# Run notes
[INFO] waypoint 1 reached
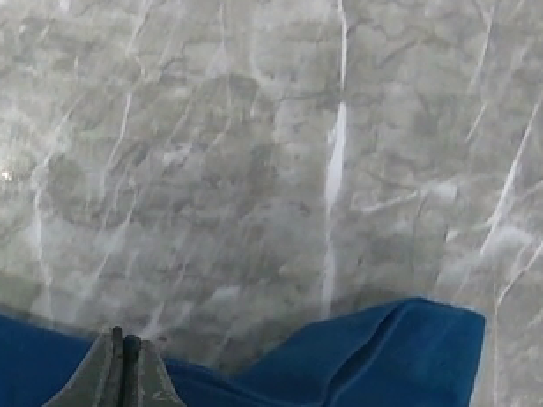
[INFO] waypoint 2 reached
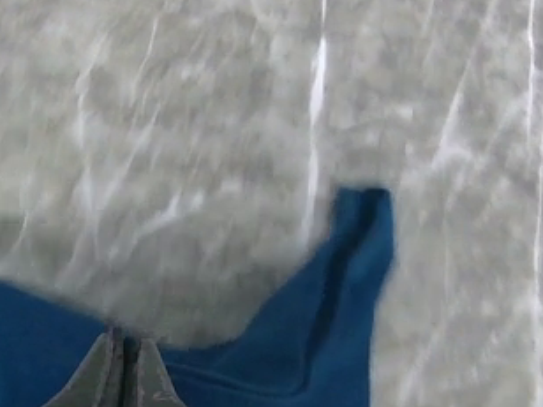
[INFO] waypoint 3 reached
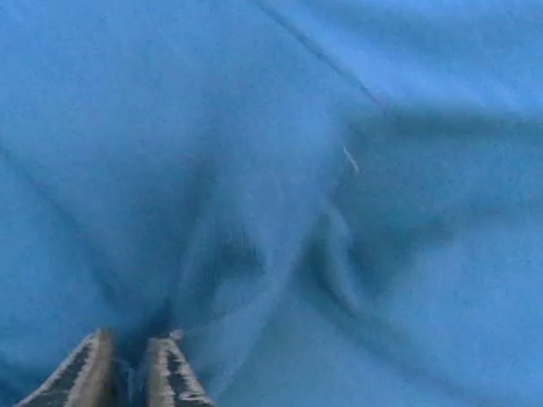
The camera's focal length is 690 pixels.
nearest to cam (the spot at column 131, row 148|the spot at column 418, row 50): the spot at column 131, row 148
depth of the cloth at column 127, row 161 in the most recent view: 20 centimetres
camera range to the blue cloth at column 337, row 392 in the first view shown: 22 centimetres
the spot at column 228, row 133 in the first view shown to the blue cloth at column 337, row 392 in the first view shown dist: 9 centimetres
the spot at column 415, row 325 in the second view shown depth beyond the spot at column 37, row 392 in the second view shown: 6 centimetres
